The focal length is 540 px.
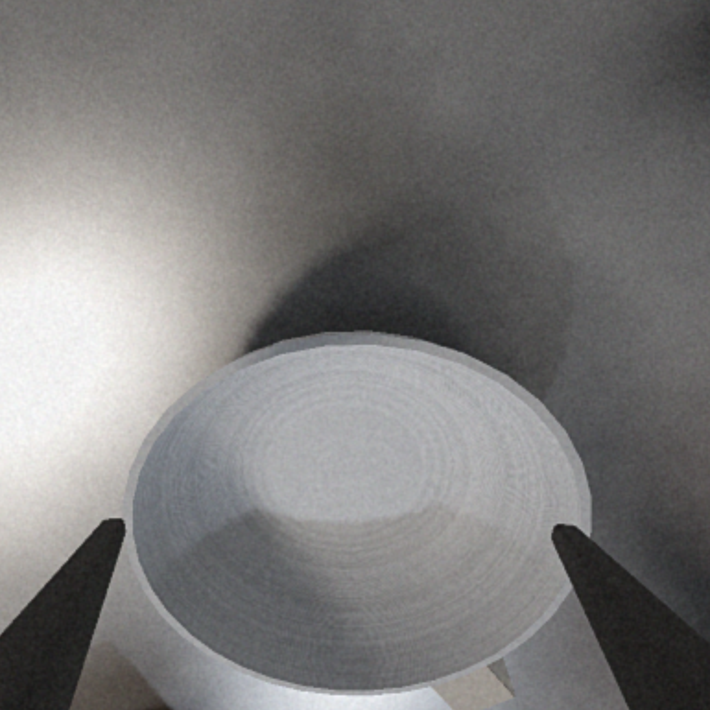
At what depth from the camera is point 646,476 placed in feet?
0.720

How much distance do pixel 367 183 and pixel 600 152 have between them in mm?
68

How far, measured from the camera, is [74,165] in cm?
15.8

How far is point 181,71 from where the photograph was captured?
0.150 metres

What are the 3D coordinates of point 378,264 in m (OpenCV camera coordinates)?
(0.007, -0.029, 0.178)

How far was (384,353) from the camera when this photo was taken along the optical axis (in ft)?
0.557

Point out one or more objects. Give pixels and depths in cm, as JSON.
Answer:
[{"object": "bowl", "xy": [355, 513], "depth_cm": 21.5}]

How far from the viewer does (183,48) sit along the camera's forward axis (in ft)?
0.483

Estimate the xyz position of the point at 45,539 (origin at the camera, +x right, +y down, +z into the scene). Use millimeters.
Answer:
(-133, 79, 219)

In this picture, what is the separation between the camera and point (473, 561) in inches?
8.25

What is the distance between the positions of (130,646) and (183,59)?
0.822 feet

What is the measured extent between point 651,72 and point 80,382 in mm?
205

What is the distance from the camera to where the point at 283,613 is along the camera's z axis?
0.692 ft

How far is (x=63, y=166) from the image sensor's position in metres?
0.158
